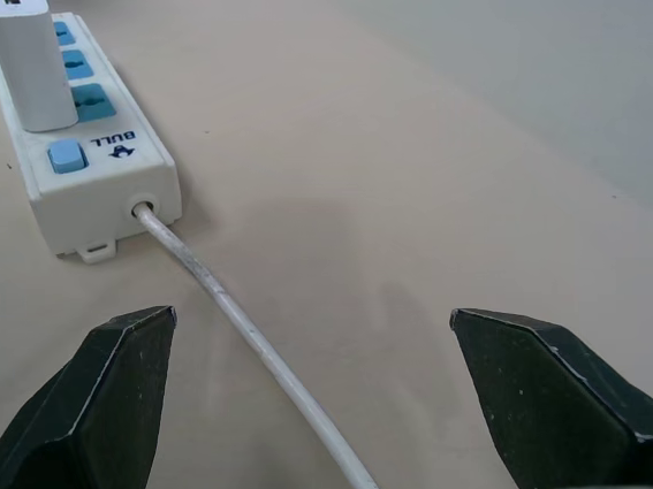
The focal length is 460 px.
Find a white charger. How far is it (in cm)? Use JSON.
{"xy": [20, 23], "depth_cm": 16.1}
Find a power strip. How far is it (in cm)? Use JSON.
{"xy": [91, 169], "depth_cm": 17.6}
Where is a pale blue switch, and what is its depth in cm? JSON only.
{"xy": [68, 158], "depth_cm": 17.4}
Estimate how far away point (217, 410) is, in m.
0.151
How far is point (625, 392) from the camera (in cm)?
6.2
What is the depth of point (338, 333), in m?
0.179
